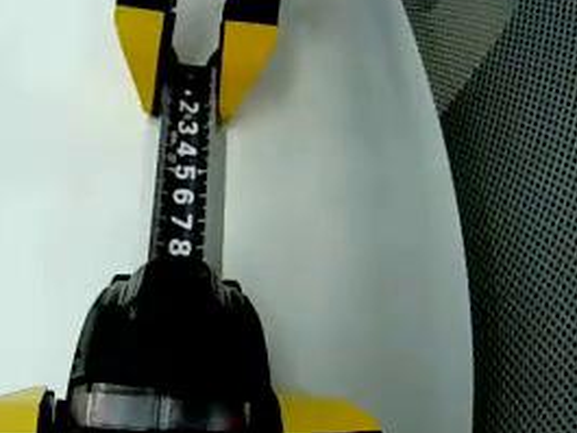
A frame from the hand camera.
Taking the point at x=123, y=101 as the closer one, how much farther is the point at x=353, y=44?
4.4 cm

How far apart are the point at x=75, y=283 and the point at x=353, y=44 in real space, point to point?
18.3 cm

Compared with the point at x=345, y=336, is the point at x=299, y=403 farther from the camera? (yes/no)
no

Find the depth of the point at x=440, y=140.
22.8 cm

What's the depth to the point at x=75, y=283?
16.2 cm

